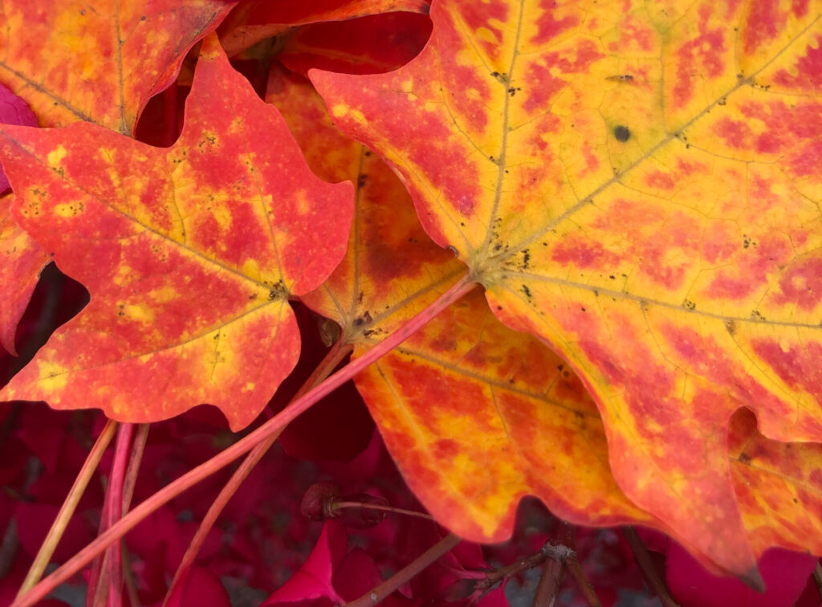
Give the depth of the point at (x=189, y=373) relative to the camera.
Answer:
19.5 cm
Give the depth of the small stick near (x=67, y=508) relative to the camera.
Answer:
20.0 cm
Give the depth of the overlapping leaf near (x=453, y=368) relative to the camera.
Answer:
20.6 cm
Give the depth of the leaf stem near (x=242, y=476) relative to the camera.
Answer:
20.8 cm
